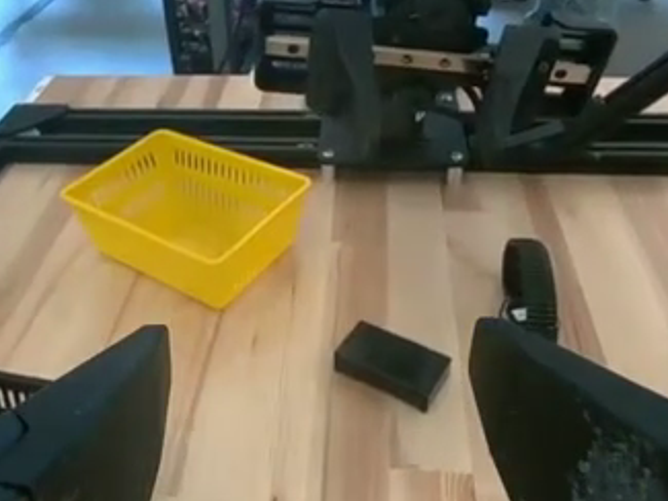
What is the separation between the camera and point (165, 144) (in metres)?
0.54

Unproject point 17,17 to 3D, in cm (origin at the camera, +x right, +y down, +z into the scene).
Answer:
(-166.1, -122.6, 330.4)

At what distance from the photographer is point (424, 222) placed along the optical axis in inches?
21.05

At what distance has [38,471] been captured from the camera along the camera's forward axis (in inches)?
2.29

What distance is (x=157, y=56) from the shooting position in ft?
9.44

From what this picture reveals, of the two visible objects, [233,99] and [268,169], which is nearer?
[268,169]

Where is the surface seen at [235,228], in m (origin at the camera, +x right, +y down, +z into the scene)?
(-0.080, -0.017, 0.529)

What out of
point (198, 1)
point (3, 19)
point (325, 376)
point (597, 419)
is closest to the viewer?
point (597, 419)

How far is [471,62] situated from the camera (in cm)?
35.4

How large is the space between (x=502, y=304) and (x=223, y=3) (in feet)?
5.29

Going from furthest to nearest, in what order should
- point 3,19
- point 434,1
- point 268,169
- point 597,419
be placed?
point 3,19 → point 268,169 → point 434,1 → point 597,419

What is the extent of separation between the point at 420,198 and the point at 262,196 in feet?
0.44

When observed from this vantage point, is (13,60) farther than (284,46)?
Yes

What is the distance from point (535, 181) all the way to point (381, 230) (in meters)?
0.15

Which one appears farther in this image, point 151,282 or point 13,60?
point 13,60

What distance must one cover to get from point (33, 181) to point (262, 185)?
0.23 meters

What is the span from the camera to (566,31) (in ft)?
1.12

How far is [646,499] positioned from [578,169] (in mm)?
549

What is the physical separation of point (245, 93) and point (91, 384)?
66.5cm

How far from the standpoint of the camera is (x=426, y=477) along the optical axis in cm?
36.2

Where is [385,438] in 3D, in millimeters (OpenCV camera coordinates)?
(28, 105, 380)

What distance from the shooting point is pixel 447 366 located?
40.2 centimetres

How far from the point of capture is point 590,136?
566 millimetres
